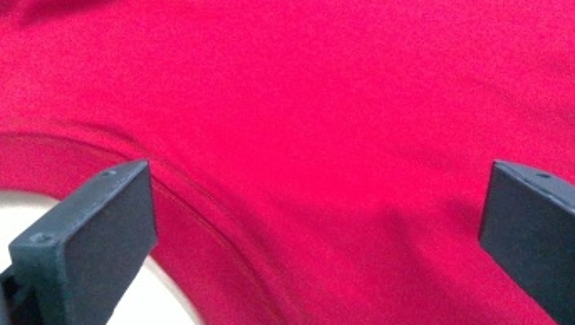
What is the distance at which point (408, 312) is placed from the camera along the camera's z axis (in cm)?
14.2

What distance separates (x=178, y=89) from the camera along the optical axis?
0.667 ft

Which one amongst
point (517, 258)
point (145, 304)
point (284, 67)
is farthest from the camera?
point (284, 67)

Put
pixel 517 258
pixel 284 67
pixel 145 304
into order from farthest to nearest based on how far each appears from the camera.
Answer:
pixel 284 67
pixel 145 304
pixel 517 258

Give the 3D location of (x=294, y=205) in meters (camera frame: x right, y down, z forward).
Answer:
(0.003, 0.019, 0.162)

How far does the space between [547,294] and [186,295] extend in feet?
0.403

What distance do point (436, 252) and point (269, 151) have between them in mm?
86

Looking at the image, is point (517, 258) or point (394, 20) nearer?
point (517, 258)

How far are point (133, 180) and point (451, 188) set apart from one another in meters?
0.130

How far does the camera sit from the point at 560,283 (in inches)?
2.91

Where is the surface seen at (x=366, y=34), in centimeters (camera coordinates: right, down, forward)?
(4.5, -7.3, 20.7)

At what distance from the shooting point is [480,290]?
0.127 m

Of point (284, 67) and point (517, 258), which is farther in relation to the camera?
point (284, 67)

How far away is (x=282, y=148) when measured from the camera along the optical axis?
0.179 metres

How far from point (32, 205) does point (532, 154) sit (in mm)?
235

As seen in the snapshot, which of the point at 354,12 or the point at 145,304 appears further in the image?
the point at 354,12

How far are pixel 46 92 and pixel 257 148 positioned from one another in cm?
12.5

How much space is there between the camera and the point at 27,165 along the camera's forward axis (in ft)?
0.592

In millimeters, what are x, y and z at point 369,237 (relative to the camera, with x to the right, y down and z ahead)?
(34, 30, 150)

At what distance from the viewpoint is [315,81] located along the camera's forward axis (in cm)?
19.7

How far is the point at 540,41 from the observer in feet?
0.610

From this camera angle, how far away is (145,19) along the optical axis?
0.227m
